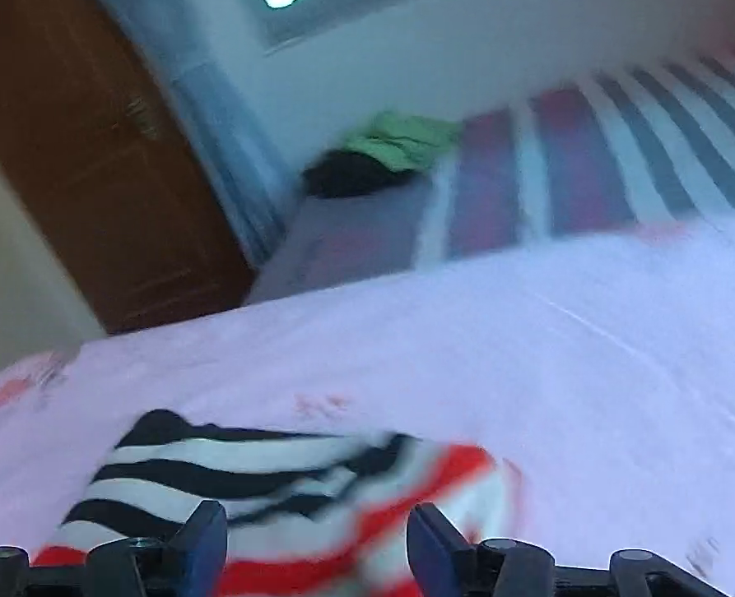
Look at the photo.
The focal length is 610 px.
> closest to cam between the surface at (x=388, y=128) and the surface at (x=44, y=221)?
the surface at (x=388, y=128)
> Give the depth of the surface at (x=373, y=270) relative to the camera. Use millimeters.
1052 mm
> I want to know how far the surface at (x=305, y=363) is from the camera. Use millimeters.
382 mm
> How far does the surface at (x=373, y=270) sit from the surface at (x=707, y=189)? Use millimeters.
579 mm
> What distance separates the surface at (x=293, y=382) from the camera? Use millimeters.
368 mm
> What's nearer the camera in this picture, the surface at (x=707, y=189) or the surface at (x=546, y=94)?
the surface at (x=707, y=189)
